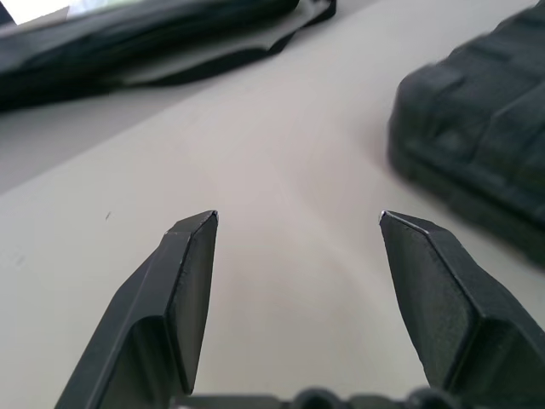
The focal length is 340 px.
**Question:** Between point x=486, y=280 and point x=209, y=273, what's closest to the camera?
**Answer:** Point x=486, y=280 sits closer.

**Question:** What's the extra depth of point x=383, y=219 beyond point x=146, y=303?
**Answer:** Approximately 43 millimetres.

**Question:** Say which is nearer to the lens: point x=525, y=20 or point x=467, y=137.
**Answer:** Point x=467, y=137, by the look of it.

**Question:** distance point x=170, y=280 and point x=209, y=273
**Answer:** Roughly 27 millimetres in a straight line.

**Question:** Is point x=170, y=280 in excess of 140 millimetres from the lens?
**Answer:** No

